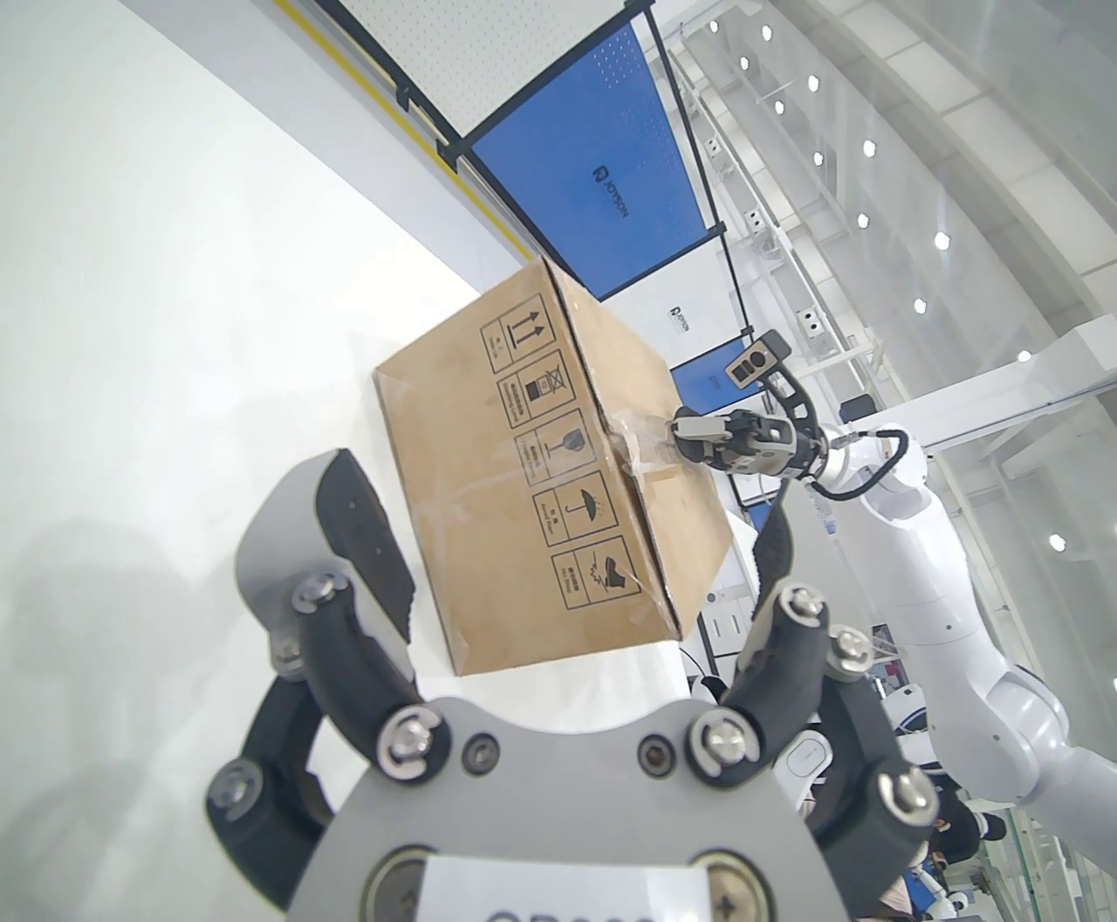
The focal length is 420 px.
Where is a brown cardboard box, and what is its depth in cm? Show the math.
Location: (521, 414)
Opposite edges: (503, 283), (605, 648)
Apparent span = sqrt((605 - 503)^2 + (648 - 283)^2) = 379 px
Physical span ≈ 23.1 cm
Depth = focal length * physical span / apparent span = 420 * 23.1 / 379 = 25.6 cm
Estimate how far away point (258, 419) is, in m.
0.231
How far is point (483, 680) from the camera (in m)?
0.303
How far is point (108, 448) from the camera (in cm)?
17.0
